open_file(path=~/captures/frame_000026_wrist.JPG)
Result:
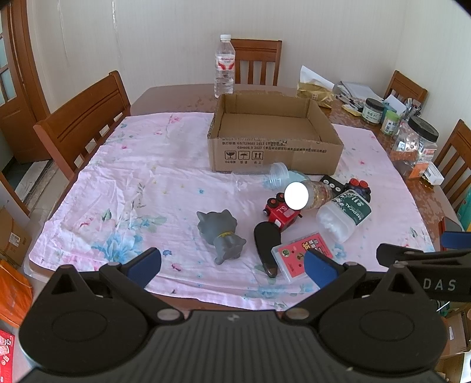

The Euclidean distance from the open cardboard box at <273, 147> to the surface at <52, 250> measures 43.8 centimeters.
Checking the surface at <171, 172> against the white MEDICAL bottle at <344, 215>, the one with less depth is the white MEDICAL bottle at <344, 215>.
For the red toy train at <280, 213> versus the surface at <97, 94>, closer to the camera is the red toy train at <280, 213>.
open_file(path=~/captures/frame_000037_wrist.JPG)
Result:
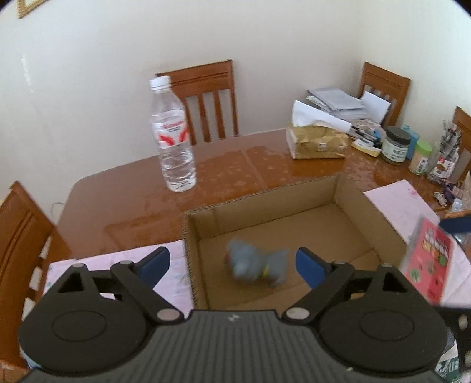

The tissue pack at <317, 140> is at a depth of 43.9 centimeters.
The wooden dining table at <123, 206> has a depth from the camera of 41.1 centimeters.
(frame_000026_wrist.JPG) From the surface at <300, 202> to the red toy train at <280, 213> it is 3.8 centimeters.
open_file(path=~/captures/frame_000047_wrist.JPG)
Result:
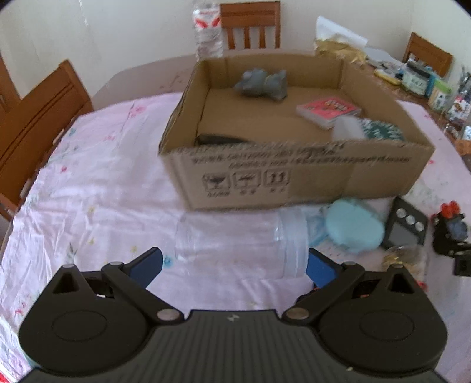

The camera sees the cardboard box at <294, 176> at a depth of 16.9 centimeters.
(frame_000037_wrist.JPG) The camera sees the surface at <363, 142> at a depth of 49.4 centimeters.
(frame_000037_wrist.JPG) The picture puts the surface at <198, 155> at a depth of 52.0 centimeters.
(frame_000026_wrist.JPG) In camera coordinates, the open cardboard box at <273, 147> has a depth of 37.0 centimeters.
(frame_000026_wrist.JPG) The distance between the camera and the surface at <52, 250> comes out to 27.9 centimeters.
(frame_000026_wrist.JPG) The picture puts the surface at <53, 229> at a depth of 30.6 centimeters.
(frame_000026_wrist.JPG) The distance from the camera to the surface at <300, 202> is 29.0 centimeters.
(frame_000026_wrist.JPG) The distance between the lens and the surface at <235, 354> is 4.3 centimeters.
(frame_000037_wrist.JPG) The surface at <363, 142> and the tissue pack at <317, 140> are 17.3 centimeters apart.
